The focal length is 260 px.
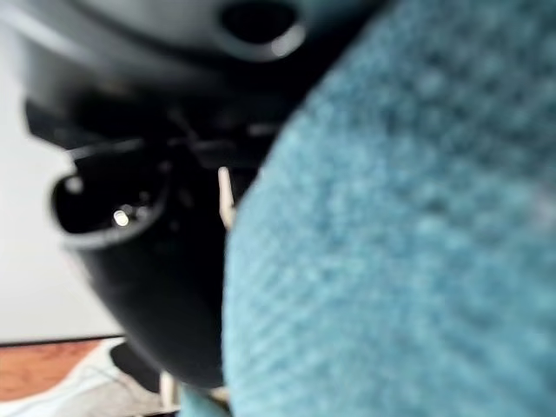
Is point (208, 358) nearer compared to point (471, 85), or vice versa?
point (471, 85)

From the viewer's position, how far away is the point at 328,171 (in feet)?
0.17

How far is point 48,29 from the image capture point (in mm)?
39

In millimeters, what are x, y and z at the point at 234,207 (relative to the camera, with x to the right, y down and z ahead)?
(-20, -5, 120)

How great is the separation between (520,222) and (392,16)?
0.134 ft

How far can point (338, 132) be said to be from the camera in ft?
0.17

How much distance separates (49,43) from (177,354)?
0.08 m

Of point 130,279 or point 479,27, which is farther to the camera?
point 130,279

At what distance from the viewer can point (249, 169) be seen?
0.337 ft

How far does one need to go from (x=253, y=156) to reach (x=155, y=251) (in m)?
0.03

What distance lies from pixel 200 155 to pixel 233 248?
0.02 metres

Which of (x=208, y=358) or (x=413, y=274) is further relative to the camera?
(x=208, y=358)

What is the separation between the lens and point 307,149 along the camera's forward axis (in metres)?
0.05

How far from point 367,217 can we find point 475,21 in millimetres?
35

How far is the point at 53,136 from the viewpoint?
56 millimetres

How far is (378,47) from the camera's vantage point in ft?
0.15

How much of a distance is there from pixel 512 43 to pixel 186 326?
0.295ft

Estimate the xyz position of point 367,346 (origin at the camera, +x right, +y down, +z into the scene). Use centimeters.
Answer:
(1.7, 2.5, 5.1)

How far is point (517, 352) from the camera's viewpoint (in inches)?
1.63

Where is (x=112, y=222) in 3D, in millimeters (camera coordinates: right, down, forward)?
(-39, 1, 62)

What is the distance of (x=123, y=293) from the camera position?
0.208 feet
